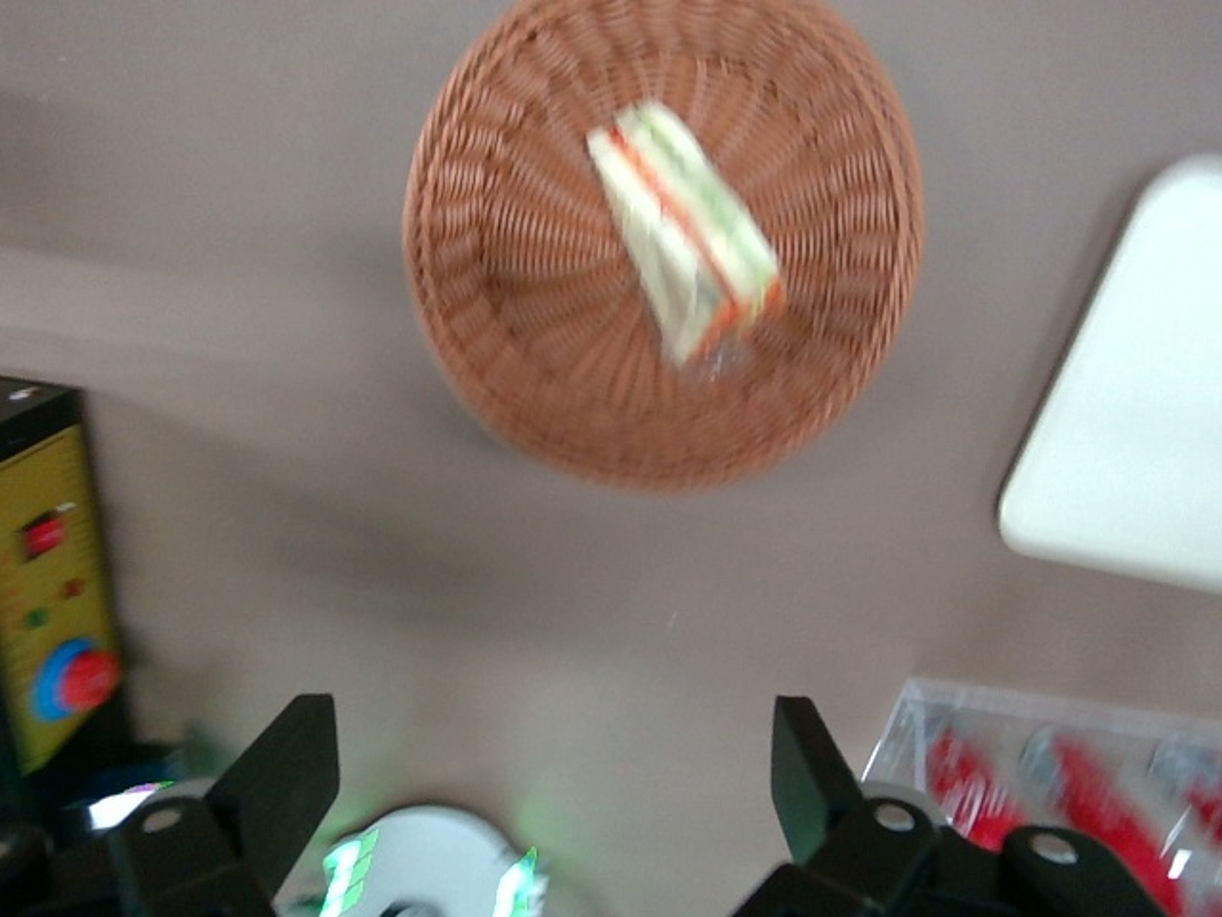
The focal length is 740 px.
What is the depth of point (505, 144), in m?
0.436
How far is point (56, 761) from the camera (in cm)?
54.0
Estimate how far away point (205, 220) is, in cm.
46.6
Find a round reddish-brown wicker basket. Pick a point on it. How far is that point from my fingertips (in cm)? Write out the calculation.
Where the fingertips would meet: at (561, 706), depth ~ 16.3 cm
Round reddish-brown wicker basket: at (537, 319), depth ~ 48.1 cm
Ahead = object depth - fingertip depth = 48.1 - 16.3 = 31.8 cm
Right of the fingertips ~ -3.9 cm
Down from the fingertips ~ -14.9 cm
Total distance = sqrt(ahead**2 + right**2 + down**2) = sqrt(31.8**2 + (-3.9)**2 + (-14.9)**2) = 35.3 cm
